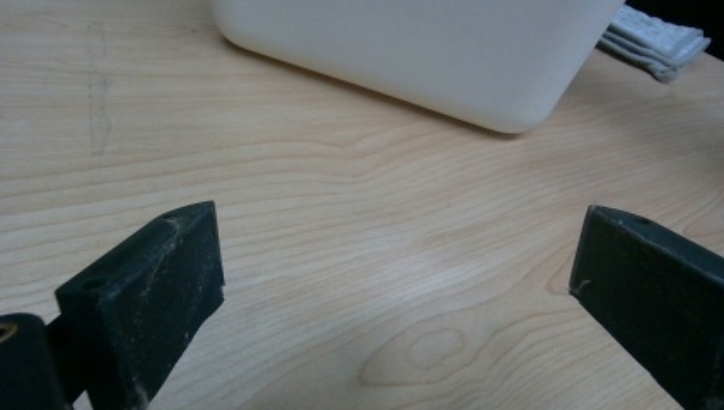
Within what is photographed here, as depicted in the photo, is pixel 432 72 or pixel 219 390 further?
pixel 432 72

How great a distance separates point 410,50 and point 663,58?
0.36 m

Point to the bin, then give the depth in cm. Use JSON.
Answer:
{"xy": [410, 52], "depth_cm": 22.1}

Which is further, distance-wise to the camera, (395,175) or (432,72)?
(432,72)

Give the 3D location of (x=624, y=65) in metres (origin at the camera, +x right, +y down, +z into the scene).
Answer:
(0.293, -0.156, 0.411)

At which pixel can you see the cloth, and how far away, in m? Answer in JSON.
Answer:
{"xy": [656, 40], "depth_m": 0.433}

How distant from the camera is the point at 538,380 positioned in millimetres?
137

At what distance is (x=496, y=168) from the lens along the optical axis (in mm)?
226

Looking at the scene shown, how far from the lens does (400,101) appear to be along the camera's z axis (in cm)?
26.0

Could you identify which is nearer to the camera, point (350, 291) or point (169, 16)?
point (350, 291)

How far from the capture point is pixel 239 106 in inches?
8.74

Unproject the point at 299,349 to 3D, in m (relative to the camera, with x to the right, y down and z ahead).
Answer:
(-0.022, 0.050, 0.129)

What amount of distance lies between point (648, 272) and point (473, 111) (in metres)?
0.18

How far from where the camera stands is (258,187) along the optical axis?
179 millimetres

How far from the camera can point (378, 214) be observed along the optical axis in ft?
0.59

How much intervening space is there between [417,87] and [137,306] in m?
0.21

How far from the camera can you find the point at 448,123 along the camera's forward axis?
251 mm

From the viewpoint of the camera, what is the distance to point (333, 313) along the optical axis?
14.1 cm

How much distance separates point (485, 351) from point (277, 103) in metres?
0.18
